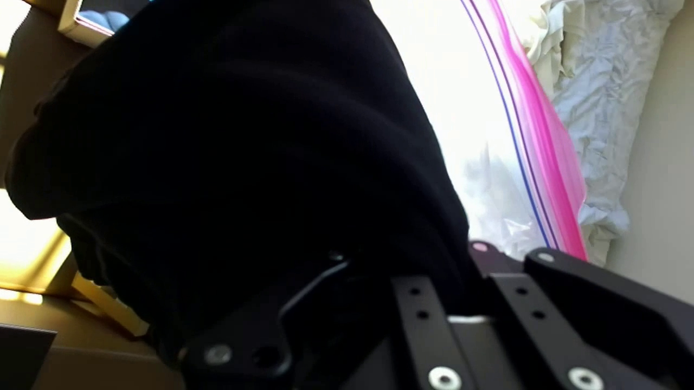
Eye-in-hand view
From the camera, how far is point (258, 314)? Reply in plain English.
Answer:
The camera is 97 millimeters from point (258, 314).
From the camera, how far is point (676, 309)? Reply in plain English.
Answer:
The camera is 98 millimeters from point (676, 309).
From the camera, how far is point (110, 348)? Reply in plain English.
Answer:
The camera is 754 millimeters from point (110, 348).
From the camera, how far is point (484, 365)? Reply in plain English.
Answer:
The camera is 83 millimeters from point (484, 365).
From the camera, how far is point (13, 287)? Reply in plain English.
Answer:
The camera is 847 millimeters from point (13, 287).
